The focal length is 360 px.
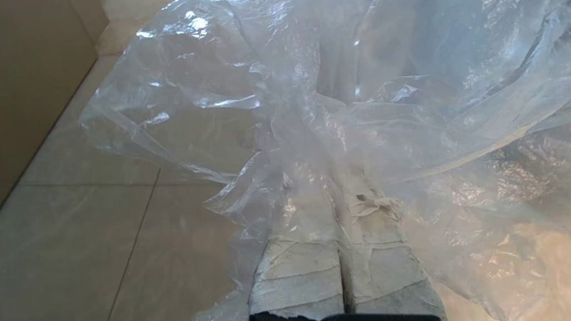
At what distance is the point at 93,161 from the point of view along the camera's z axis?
1.04 m

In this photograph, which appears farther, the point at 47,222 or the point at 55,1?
the point at 55,1

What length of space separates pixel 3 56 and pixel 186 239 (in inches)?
28.04

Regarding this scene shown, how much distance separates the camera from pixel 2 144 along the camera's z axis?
3.172 ft

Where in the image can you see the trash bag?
(382, 102)

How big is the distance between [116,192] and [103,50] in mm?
737

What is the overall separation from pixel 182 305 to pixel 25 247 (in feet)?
1.45

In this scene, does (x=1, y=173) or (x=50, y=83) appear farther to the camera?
(x=50, y=83)

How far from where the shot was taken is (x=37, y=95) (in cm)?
108.6

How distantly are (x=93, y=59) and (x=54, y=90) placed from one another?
0.832 ft

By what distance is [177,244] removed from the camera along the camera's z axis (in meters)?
0.84

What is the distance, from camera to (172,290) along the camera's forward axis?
2.545ft

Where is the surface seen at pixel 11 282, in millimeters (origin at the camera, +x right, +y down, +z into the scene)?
(-618, 276, 819)

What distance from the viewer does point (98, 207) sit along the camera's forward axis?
93.6 centimetres

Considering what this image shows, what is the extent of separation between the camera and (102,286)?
0.79m

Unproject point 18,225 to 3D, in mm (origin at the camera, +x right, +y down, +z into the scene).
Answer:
(-674, 165, 918)

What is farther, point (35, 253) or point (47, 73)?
point (47, 73)

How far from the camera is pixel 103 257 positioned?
84.1 cm
